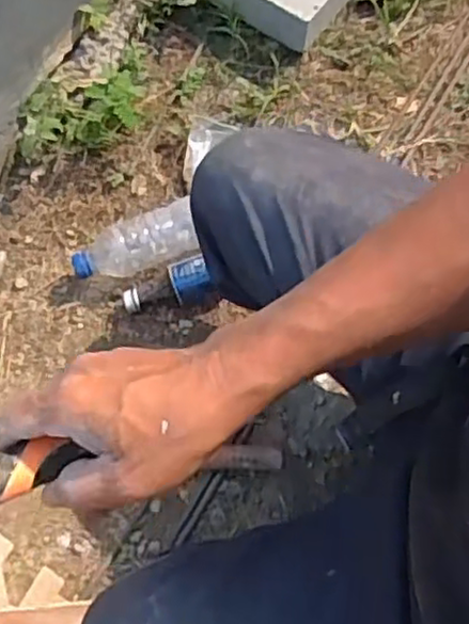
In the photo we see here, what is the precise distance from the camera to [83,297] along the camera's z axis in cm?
92.0

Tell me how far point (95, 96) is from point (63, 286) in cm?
25.5

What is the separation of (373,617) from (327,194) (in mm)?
322

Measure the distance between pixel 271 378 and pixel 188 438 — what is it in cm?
5.4

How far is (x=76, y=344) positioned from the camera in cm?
90.3

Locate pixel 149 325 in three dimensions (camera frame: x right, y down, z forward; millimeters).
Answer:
(-107, 12, 904)

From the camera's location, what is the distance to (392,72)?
101.5 centimetres

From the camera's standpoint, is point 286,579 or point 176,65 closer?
point 286,579

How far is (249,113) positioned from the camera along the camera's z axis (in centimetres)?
99.0

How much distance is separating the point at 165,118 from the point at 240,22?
0.197 metres

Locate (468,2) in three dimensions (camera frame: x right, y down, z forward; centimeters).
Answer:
(35.9, -47.6, 104.4)

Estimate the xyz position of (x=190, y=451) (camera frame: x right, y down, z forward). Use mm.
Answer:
(-23, 70, 391)

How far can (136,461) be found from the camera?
1.261 feet

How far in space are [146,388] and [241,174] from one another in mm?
315

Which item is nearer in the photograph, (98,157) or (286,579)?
(286,579)

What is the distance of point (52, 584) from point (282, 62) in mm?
730

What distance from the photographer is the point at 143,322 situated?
904 millimetres

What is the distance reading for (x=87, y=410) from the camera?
0.382m

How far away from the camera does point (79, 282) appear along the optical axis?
92.2 cm

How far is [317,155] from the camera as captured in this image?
0.649 metres
